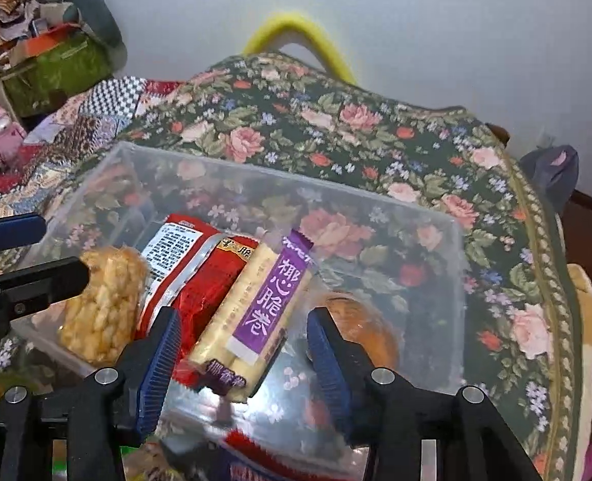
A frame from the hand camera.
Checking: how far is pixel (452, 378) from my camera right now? Depth: 0.132m.
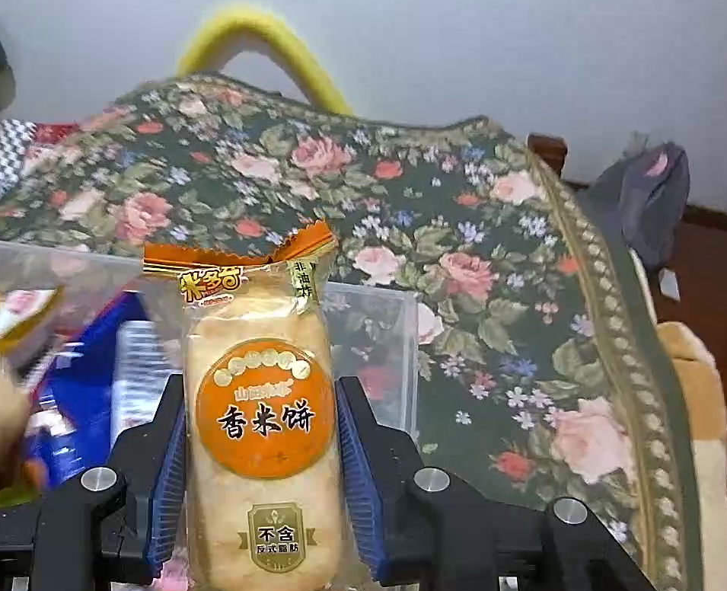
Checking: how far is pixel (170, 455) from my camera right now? Depth: 0.082m.
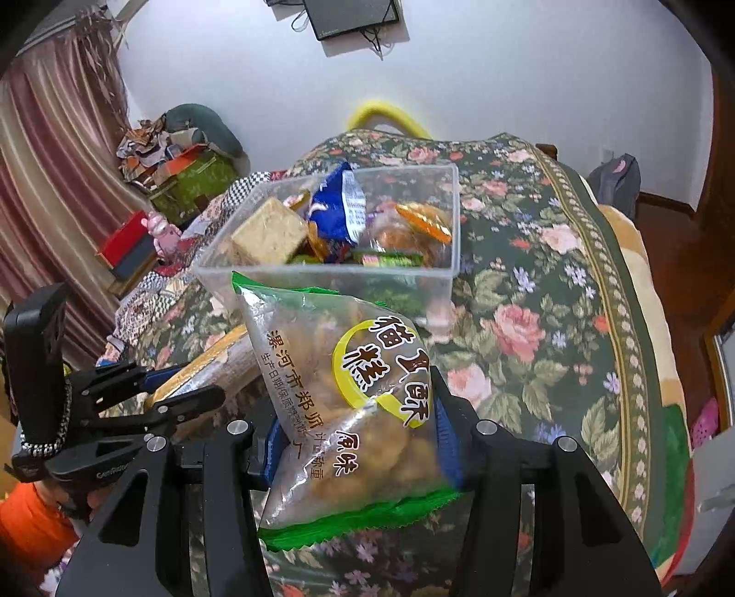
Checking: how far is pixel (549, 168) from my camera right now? Depth: 0.360m.
